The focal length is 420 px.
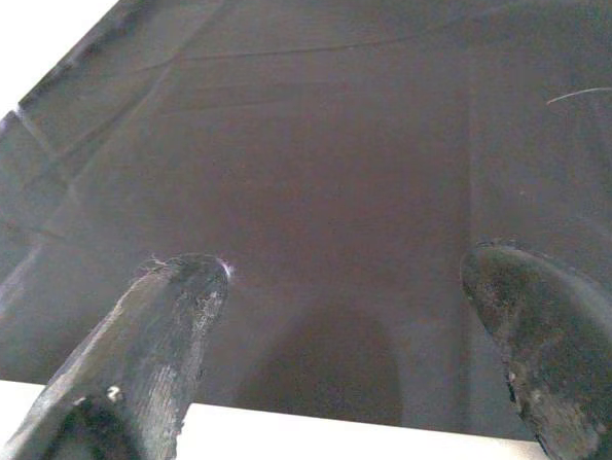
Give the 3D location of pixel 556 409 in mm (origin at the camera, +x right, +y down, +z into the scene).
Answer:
(42, 30, 69)

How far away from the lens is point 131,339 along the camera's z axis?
0.064 metres

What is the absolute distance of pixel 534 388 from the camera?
0.245ft

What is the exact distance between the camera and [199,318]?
83 mm

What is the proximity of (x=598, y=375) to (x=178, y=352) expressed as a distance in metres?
0.067

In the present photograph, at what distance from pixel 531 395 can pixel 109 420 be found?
0.071 m

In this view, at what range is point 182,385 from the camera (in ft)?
0.245

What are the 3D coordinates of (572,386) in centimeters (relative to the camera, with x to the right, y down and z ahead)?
(4.3, 2.5, 6.6)

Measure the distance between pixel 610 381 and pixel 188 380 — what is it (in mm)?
69

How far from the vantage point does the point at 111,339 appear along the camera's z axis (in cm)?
6.5

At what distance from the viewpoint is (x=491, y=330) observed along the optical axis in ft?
0.298

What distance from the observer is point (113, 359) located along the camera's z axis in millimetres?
61

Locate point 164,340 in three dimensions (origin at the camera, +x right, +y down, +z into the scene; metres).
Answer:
(-0.024, 0.018, 0.070)

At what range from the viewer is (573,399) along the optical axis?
0.215ft

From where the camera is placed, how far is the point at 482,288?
0.094 m
